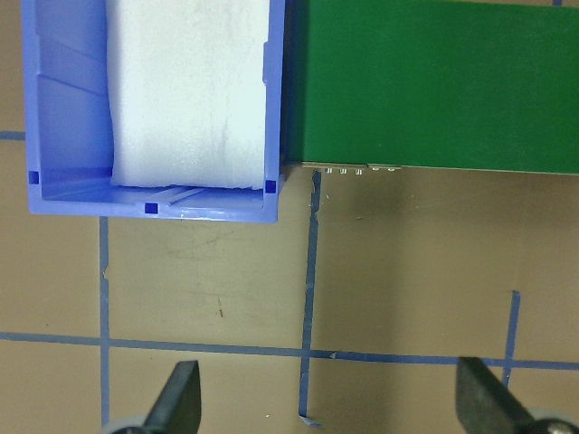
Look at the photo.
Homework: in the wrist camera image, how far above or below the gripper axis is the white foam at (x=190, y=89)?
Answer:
I'd say 0.157 meters up.
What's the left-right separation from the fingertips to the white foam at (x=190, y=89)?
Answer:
For the white foam at (x=190, y=89): 0.117 meters to the left.
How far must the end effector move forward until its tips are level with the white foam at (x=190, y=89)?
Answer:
Approximately 0.282 meters.
